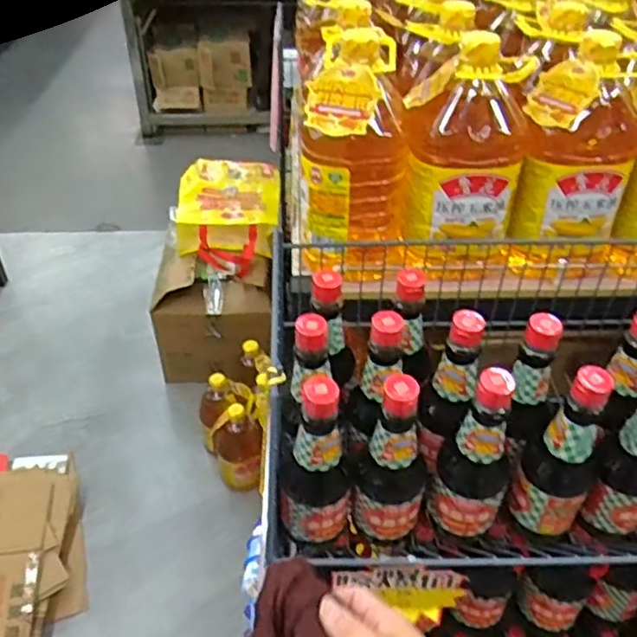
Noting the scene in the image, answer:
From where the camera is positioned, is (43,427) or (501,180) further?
(43,427)

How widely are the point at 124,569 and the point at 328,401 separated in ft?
3.459

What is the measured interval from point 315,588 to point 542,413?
0.463 meters

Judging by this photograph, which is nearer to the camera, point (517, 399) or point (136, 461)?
point (517, 399)

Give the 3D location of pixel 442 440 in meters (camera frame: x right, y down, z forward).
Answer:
(0.159, 0.157, 0.807)

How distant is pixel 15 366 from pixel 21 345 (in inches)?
3.66

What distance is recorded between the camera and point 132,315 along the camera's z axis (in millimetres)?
2111

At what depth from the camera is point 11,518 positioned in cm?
146.9

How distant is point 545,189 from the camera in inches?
33.85

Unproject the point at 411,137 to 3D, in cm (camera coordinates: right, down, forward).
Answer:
(12.2, -23.7, 82.5)

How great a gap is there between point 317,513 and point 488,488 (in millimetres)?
208

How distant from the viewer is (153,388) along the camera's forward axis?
74.86 inches

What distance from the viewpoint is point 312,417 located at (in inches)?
25.60

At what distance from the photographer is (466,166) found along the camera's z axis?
83.6 cm

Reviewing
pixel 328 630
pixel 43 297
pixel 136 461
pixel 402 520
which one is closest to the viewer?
pixel 328 630

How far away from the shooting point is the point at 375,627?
0.392m

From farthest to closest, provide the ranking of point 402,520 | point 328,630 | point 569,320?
1. point 569,320
2. point 402,520
3. point 328,630

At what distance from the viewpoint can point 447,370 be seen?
75.6 centimetres

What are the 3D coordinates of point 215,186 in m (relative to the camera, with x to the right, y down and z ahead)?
(-0.303, -0.387, 1.849)

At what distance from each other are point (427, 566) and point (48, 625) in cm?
104.5

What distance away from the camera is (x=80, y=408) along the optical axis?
185.4cm

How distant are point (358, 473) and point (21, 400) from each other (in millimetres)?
1450
